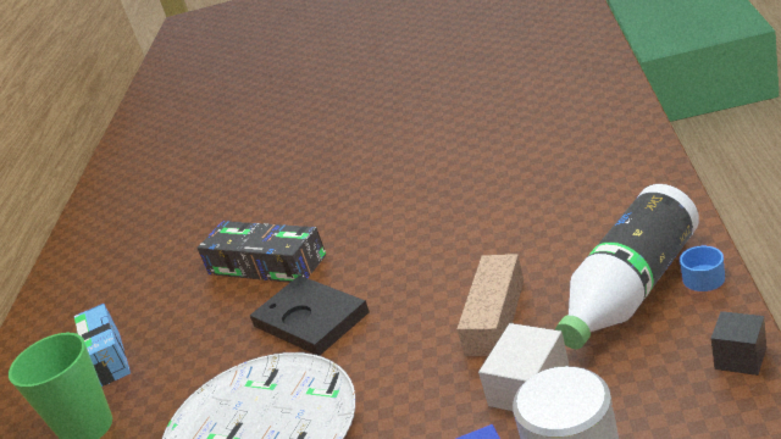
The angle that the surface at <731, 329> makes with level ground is 0°.
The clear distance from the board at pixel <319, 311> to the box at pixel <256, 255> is 0.2 inches.
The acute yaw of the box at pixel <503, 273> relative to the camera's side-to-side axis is 74°.
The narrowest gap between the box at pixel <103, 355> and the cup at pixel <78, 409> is 1.2 inches.
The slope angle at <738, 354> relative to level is 90°.
